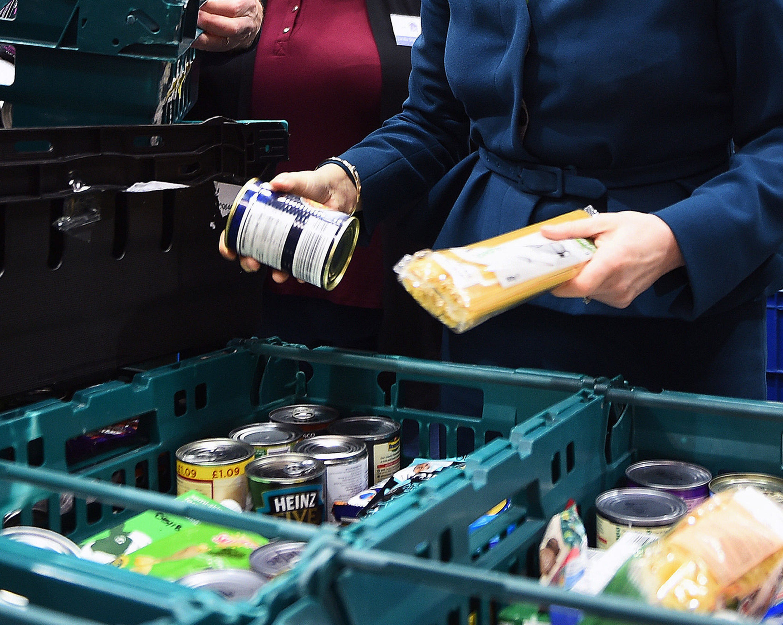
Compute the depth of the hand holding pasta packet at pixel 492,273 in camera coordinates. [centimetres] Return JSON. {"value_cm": 113.1}
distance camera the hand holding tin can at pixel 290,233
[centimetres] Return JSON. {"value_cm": 122.1}
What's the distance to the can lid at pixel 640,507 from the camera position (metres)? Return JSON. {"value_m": 1.149}
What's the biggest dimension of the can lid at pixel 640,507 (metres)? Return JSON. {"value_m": 0.074}
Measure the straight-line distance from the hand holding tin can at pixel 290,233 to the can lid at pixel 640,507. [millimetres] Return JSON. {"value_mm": 375}
